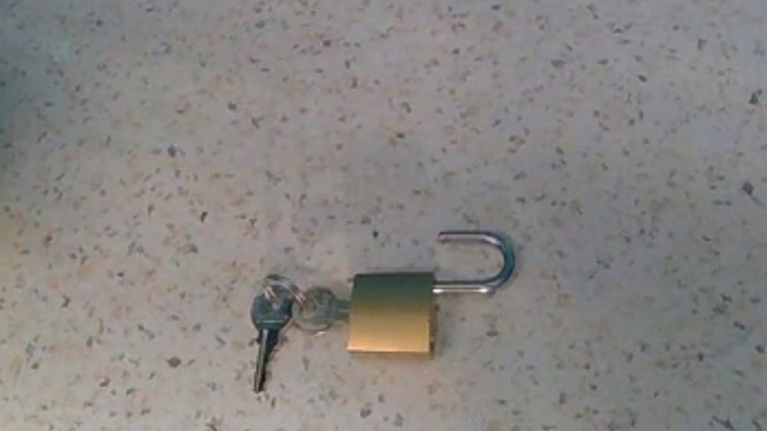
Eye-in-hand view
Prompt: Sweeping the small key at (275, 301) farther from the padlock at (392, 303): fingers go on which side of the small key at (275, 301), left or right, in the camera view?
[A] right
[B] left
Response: A

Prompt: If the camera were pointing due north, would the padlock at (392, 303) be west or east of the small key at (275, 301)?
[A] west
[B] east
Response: B

